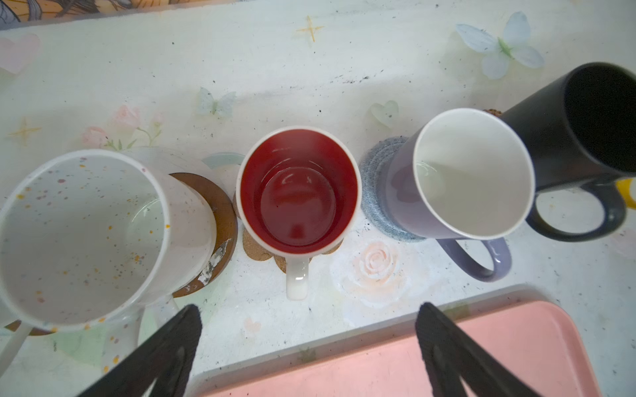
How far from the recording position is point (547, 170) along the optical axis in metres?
0.17

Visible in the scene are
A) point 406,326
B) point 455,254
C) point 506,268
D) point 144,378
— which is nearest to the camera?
point 144,378

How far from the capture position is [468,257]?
194mm

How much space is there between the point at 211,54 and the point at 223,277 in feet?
0.77

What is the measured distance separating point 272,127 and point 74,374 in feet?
0.91

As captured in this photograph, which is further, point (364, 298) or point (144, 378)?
point (364, 298)

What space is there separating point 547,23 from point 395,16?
211 millimetres

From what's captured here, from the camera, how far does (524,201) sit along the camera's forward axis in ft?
0.50

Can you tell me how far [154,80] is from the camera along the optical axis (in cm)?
25.3

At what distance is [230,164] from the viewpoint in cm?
23.9

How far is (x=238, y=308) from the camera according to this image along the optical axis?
213mm

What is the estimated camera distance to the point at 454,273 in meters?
0.23

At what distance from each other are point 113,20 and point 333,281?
1.242 ft

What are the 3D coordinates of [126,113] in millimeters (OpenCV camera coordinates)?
(-200, -80, 243)

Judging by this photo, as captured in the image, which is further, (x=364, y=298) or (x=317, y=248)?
(x=364, y=298)

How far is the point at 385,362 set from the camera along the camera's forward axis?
209 mm

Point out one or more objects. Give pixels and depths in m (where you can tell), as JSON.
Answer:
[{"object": "paw coaster", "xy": [254, 245]}, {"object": "brown disc", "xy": [224, 212], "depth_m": 0.218}, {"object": "grey-blue coaster", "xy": [378, 192], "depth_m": 0.232}, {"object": "red-lined cup", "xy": [298, 187], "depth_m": 0.229}, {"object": "speckled cup", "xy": [79, 237], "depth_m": 0.154}, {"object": "lavender cup", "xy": [471, 172], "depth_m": 0.197}]

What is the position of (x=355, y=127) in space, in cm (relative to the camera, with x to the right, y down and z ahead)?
(5.2, -6.9, 25.6)
